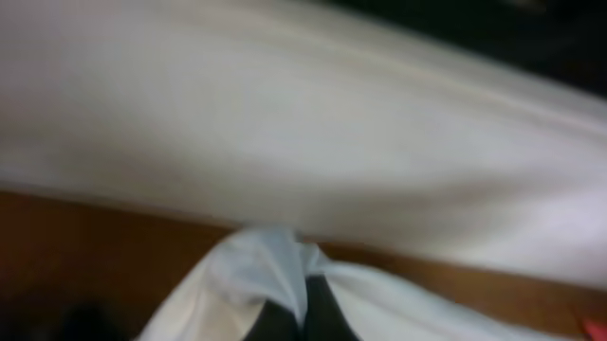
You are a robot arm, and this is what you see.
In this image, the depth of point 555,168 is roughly 431mm.
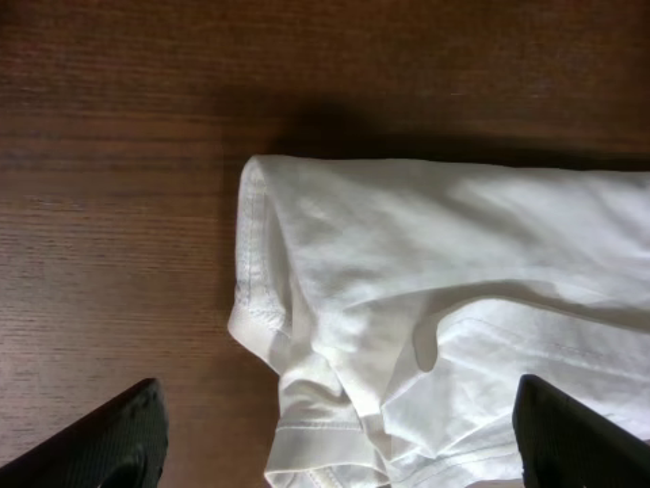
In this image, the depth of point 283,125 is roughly 170mm.
